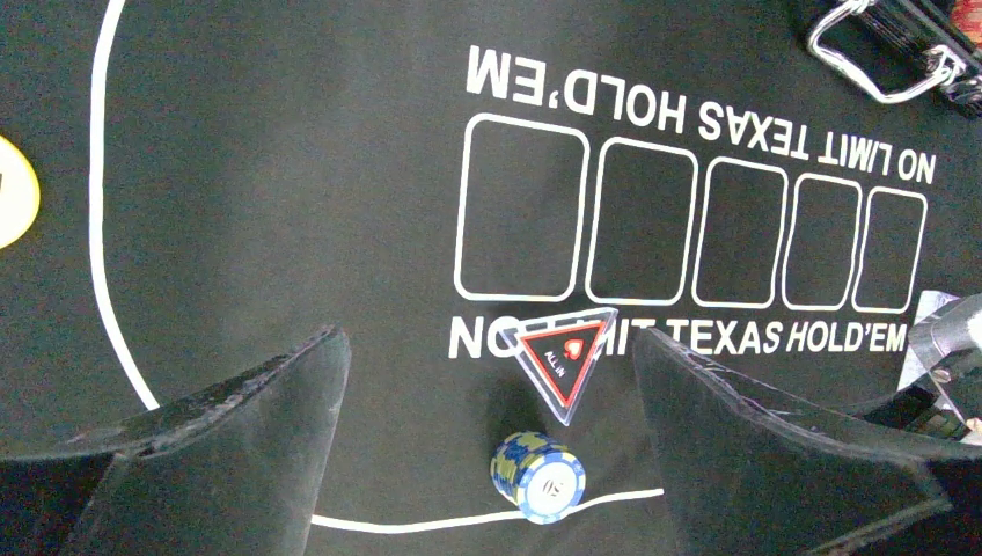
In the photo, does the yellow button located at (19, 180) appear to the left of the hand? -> Yes
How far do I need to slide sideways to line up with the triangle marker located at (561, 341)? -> Right 1.5 inches
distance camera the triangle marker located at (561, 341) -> 10.7 inches
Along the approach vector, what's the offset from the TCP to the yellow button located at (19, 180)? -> 2.5 inches
